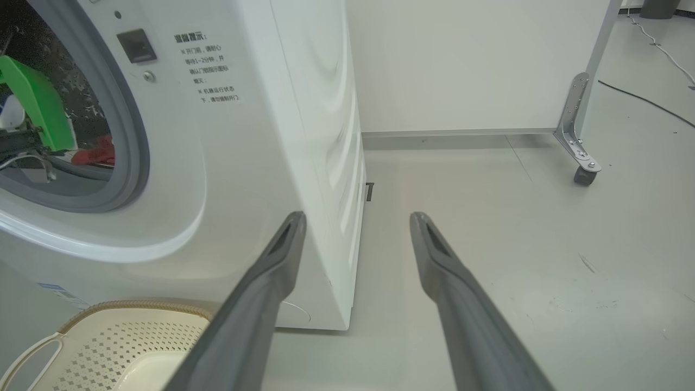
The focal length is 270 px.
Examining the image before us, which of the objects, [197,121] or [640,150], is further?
[640,150]

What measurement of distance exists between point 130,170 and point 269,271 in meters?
0.28

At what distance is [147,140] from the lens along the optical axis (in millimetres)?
245

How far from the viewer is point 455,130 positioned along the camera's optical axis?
0.78 metres

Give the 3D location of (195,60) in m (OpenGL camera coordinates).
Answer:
(-0.101, 0.101, -0.176)

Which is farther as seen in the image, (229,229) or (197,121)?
(229,229)

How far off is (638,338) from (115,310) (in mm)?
833

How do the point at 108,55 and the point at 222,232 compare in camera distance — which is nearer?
the point at 108,55

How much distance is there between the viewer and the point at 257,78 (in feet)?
0.60

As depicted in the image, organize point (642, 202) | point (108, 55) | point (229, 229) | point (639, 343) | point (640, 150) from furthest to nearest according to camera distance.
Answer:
point (640, 150)
point (642, 202)
point (639, 343)
point (229, 229)
point (108, 55)

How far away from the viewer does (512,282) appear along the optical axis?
1.652 ft

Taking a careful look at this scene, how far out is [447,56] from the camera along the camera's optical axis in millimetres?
648

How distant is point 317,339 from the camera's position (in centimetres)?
47.1

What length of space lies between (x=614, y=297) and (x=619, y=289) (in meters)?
0.02

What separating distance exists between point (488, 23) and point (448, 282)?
730 mm

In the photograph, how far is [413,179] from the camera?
775 millimetres

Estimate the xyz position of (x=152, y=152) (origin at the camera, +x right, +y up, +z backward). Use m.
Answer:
(-0.187, 0.057, -0.254)

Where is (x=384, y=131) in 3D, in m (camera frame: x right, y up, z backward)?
(0.111, 0.244, -0.806)

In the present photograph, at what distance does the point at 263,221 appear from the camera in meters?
0.28

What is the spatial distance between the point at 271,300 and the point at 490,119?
0.83 meters

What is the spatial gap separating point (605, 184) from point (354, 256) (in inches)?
26.42

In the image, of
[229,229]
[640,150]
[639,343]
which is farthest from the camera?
[640,150]

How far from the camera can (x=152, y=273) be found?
1.222 feet
